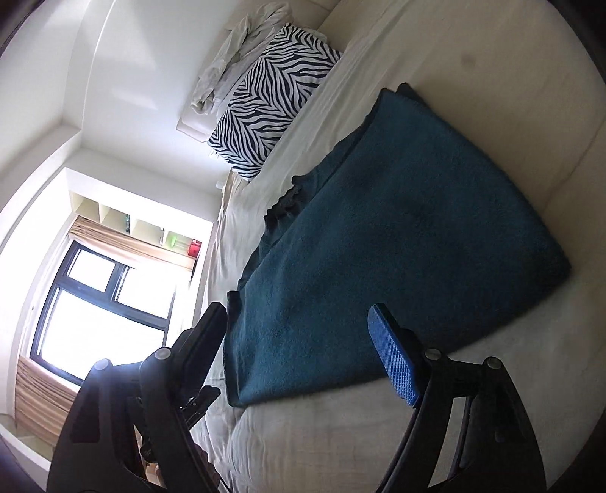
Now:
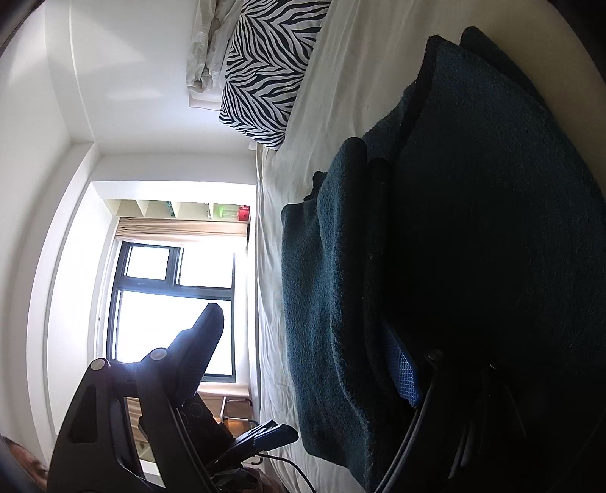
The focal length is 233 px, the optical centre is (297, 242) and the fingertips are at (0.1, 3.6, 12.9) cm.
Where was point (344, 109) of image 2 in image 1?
[324, 141]
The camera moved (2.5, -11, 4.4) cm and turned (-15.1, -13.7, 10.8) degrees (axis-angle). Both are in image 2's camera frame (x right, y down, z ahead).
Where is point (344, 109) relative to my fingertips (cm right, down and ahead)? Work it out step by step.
Same point in image 1: (324, 141)
Lens distortion: noticeable, but triangulation still works here
Corrected for the turn = (324, 141) rotated by (15.1, 13.7, -10.8) degrees = (362, 38)
Disparity in y = 38 − 109 = -71 px
Pixels from centre = 38 − 242 = -204 px
Depth = (focal length × move down − pixels from centre × move ahead) ÷ disparity = (233 × (-11) − (-204) × 4.4) ÷ (-71) = (-2563 − (-897.6)) ÷ (-71) = -1665.4 ÷ (-71) = 23.5 cm
Right of the camera ≈ 5.5 cm
Down from the camera ≈ -15.5 cm
Offset = (right, down, depth) − fingertips = (5.5, -15.5, 23.5) − (0.1, 3.6, 12.9) = (5.4, -19.1, 10.6) cm
Between the fingers? no
